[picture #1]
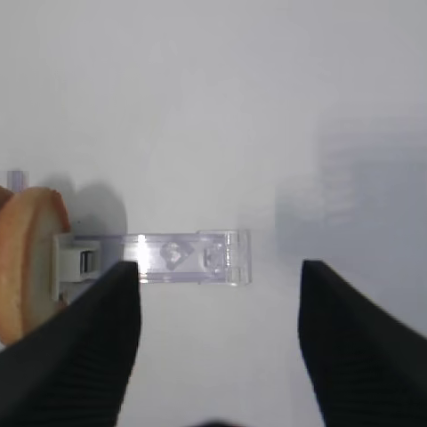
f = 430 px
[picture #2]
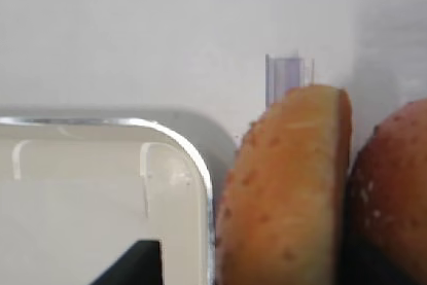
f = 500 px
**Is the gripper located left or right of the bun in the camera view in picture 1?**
right

